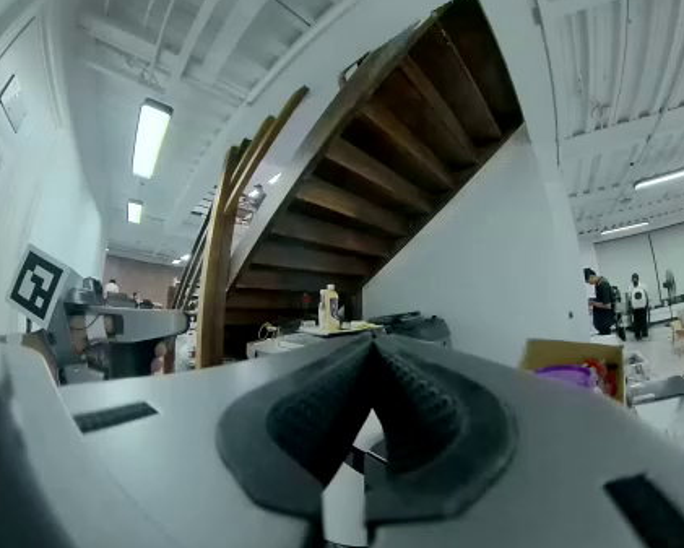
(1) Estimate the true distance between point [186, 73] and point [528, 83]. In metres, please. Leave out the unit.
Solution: 2.00
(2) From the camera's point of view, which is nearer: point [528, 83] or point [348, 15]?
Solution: point [348, 15]
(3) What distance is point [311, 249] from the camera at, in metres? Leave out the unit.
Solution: 1.91
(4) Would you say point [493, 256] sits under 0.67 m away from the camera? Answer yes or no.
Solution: No
